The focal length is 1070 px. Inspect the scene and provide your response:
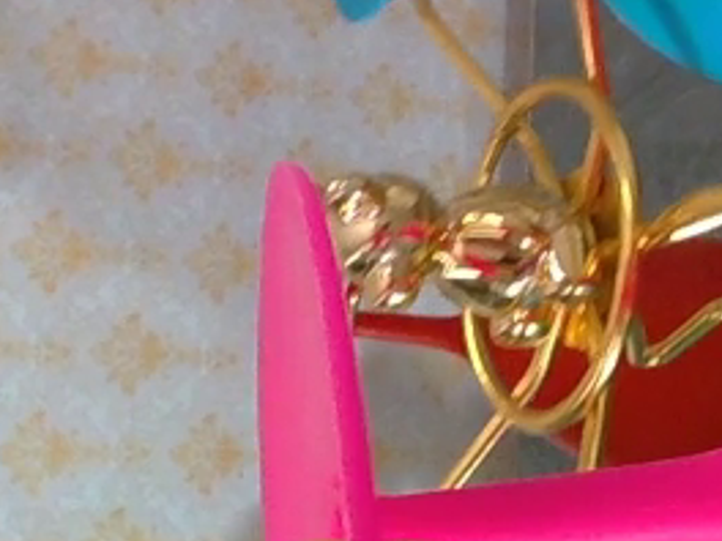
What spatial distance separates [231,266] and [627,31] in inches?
13.37

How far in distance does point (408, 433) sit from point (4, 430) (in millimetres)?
308

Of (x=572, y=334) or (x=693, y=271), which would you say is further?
(x=693, y=271)

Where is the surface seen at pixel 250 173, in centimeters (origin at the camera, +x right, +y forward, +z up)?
(-8.5, 82.7, 7.6)

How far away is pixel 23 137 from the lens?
76.9cm

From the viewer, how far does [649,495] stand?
0.366 feet

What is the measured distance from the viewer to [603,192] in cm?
19.7

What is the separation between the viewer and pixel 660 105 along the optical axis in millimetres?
662

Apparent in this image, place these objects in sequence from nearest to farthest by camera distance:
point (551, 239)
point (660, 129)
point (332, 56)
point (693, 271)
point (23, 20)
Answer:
point (551, 239), point (693, 271), point (660, 129), point (23, 20), point (332, 56)

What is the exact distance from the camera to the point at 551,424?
19.5cm

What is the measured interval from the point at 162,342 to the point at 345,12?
558 millimetres

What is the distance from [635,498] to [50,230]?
2.336ft

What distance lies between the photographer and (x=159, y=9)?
0.804 m

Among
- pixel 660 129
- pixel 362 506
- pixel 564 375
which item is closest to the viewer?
pixel 362 506

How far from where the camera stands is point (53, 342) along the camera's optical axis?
77.6cm

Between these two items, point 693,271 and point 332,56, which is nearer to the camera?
point 693,271

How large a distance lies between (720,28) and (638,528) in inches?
7.98

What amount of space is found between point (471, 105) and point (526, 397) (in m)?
0.703

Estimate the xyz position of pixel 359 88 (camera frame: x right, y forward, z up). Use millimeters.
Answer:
(-1, 858, 148)

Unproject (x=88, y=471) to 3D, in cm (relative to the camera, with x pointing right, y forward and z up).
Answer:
(-19.5, 78.4, -14.3)

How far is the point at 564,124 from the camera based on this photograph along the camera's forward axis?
2.542 ft

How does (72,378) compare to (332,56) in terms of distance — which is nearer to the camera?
(72,378)

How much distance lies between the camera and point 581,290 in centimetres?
19.1
